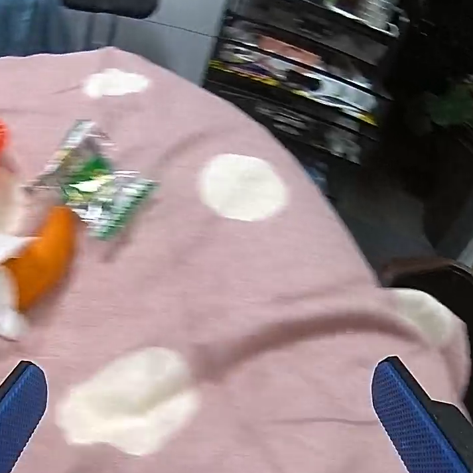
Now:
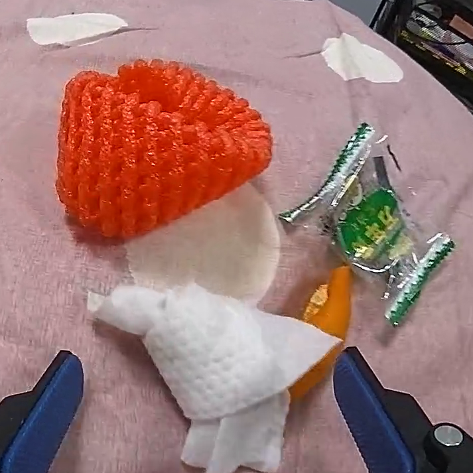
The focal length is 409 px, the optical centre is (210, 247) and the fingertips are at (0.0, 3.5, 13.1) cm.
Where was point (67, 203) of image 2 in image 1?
out of view
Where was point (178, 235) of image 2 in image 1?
out of view
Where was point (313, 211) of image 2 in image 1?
[42, 179]
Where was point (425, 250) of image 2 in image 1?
[126, 190]
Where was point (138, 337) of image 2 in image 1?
out of view
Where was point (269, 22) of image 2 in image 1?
[50, 72]
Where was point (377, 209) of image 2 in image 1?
[90, 171]
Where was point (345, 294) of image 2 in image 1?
[60, 224]
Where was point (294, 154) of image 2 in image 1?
[39, 150]
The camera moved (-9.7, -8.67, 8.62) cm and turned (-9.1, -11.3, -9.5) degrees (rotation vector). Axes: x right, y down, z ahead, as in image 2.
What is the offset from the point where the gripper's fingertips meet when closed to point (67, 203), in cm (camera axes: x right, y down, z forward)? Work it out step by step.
In image 1: out of view, so can't triangulate
Depth ≈ 14.1 cm
Right of the camera ≈ -5.1 cm
Down from the camera ≈ -1.6 cm
Offset = (right, down, depth) - fingertips = (-5.1, -1.6, 14.1) - (0.0, 3.5, 13.1) = (-5.1, -5.1, 1.0) cm
Between the fingers? no
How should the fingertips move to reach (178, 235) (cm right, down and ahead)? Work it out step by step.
In image 1: out of view, so can't triangulate
Depth ≈ 16.4 cm
Right of the camera = (x - centre x) · depth / focal length = (178 - 210) · 16.4 / 409 = -1.3 cm
Down from the camera = (y - centre y) · depth / focal length = (235 - 247) · 16.4 / 409 = -0.5 cm
Offset = (right, down, depth) - fingertips = (-1.3, -0.5, 16.4) - (0.0, 3.5, 13.1) = (-1.3, -4.0, 3.3) cm
Between the fingers? no
